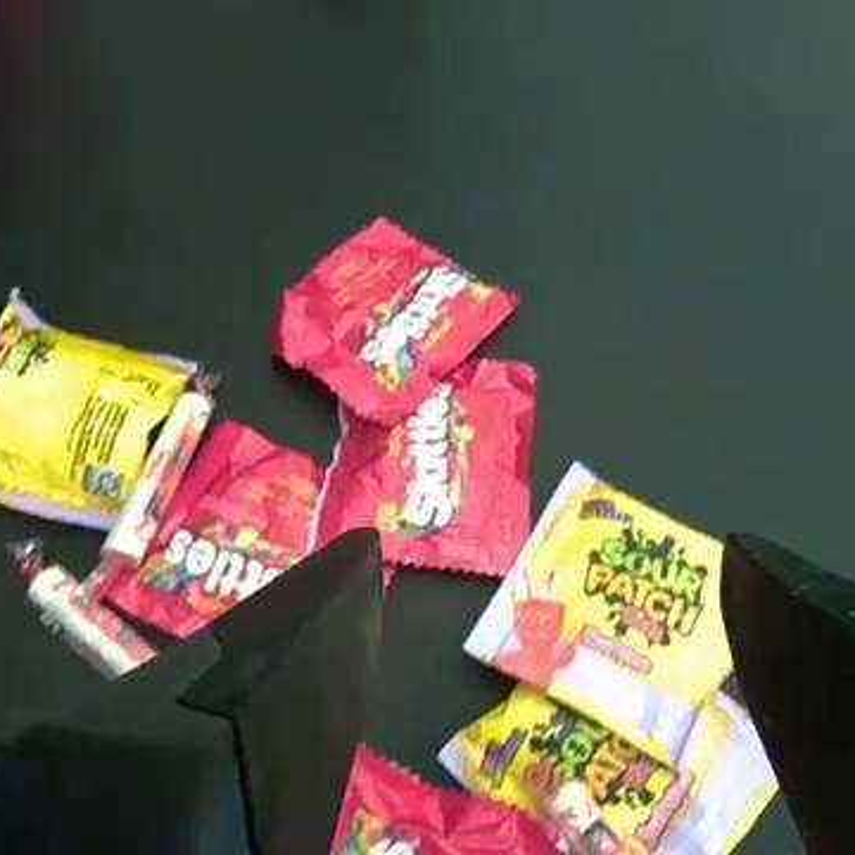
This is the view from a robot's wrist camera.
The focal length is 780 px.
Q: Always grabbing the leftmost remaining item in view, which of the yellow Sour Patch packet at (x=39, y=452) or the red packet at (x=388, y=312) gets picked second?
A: the red packet
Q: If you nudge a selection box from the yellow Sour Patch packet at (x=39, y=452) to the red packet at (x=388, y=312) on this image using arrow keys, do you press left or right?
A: right
